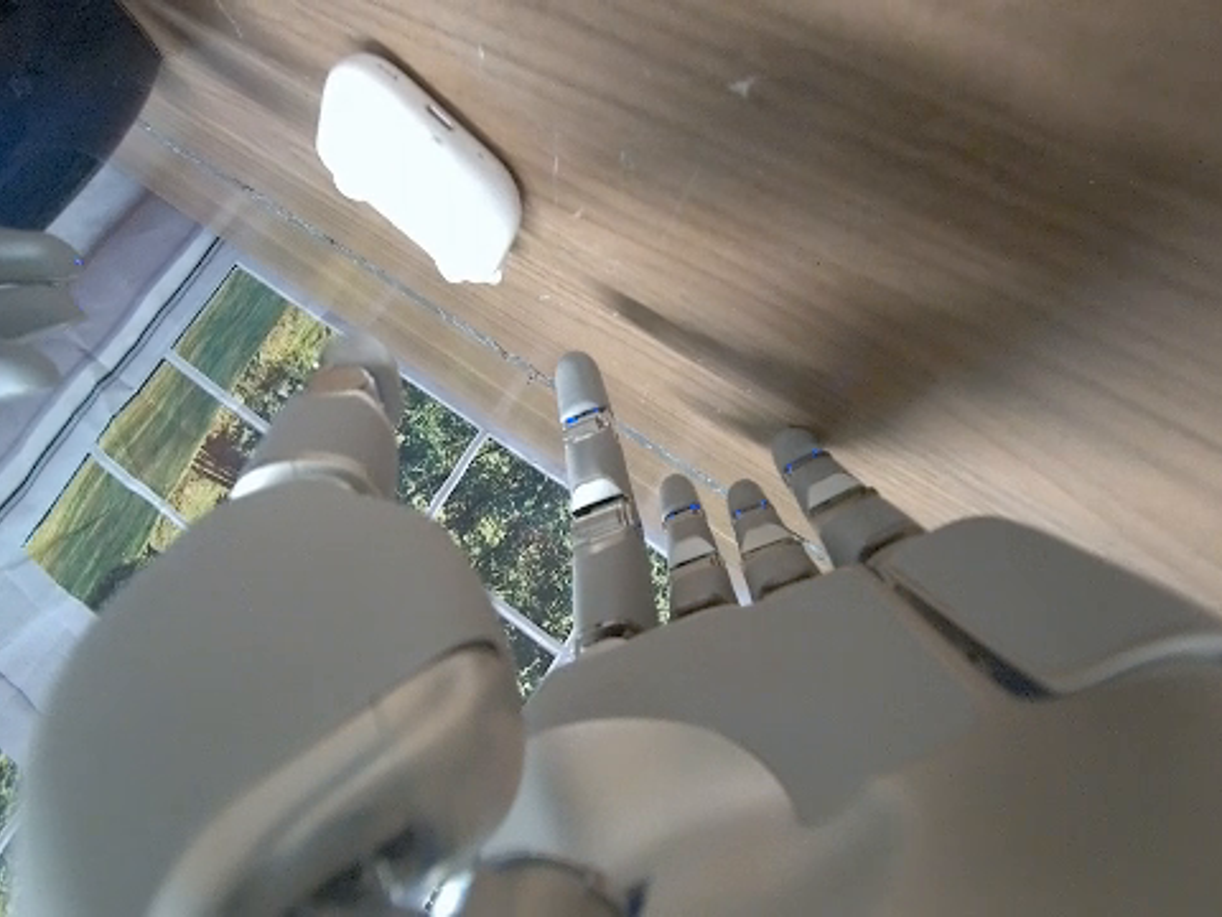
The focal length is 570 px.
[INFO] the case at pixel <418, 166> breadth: 3.5 cm
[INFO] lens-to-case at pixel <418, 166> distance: 15.6 cm
